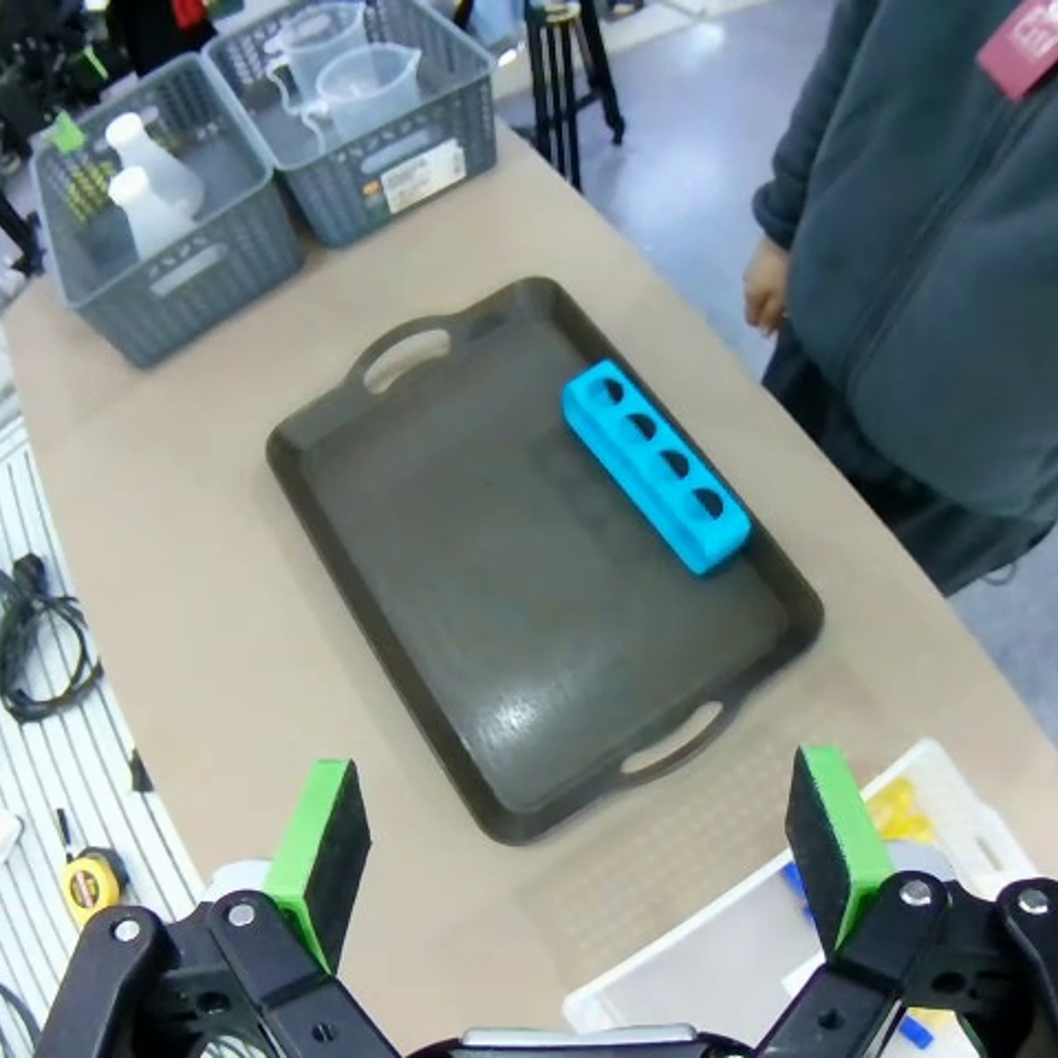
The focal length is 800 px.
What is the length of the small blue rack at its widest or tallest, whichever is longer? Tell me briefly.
The span of the small blue rack along its longest direction is 174 mm.

